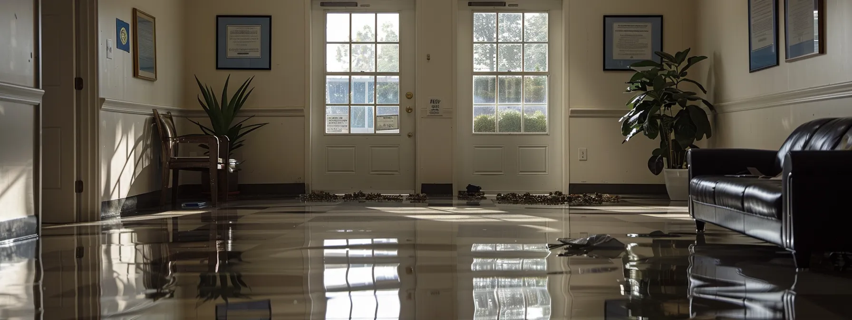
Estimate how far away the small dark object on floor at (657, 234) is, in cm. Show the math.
Edge pixels: (626, 235), (680, 235)
True size ≈ 29.4 cm
Apparent size = 680 - 626 = 54 px
Focal length ≈ 650 px
Depth = focal length × true size / apparent size = 650 × 29.4 / 54 = 353.9 cm
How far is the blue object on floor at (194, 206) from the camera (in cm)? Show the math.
Edge pixels: (180, 206), (208, 205)
True size ≈ 22.9 cm
Apparent size = √((208 - 180)² + (206 - 205)²) = 28 px
Depth = focal length × true size / apparent size = 650 × 22.9 / 28 = 531.6 cm
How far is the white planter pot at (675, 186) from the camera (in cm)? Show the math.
Edge pixels: (675, 168), (675, 200)
True size ≈ 28.3 cm
Apparent size = 200 - 168 = 32 px
Depth = focal length × true size / apparent size = 650 × 28.3 / 32 = 574.8 cm
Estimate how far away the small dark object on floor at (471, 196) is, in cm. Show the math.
Edge pixels: (457, 195), (486, 197)
True size ≈ 27.7 cm
Apparent size = √((486 - 457)² + (197 - 195)²) = 29 px
Depth = focal length × true size / apparent size = 650 × 27.7 / 29 = 620.9 cm
